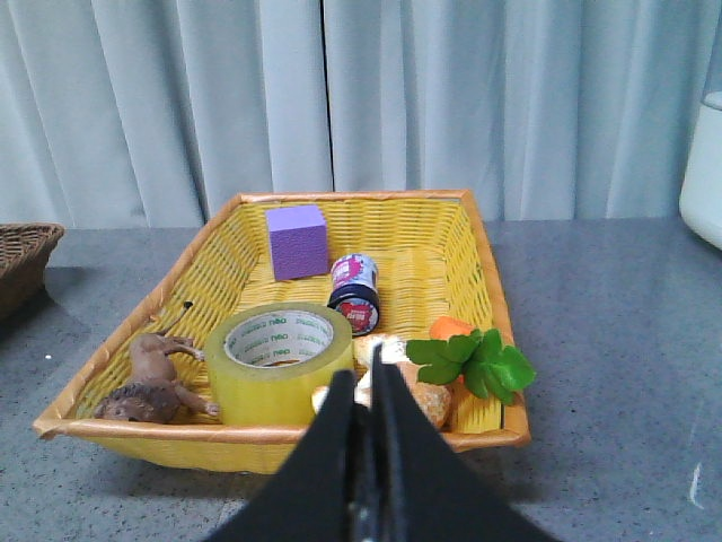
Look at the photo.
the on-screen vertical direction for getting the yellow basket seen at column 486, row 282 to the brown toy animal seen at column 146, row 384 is down
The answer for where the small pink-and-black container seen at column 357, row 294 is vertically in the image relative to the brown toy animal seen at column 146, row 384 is up.
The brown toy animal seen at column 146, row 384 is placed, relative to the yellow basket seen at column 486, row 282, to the left in this shot.
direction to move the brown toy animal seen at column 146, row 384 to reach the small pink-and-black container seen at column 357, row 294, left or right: right
